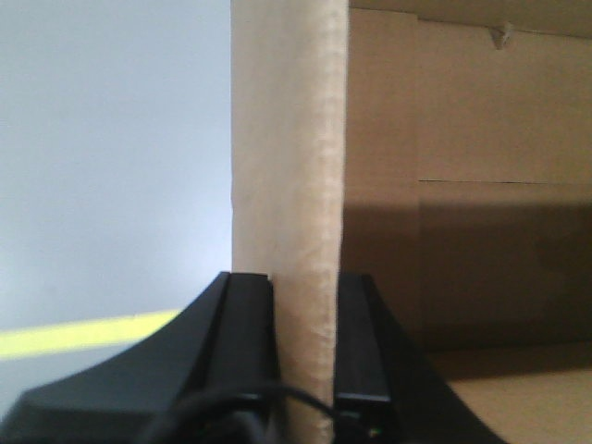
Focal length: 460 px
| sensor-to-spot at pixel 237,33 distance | 23.4 cm. |
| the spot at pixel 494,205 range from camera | 35.9 cm. |
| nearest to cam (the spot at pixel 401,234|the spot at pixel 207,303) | The spot at pixel 207,303. |
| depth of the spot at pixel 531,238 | 36.7 cm. |
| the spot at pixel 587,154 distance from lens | 36.3 cm. |
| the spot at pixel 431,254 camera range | 34.6 cm. |
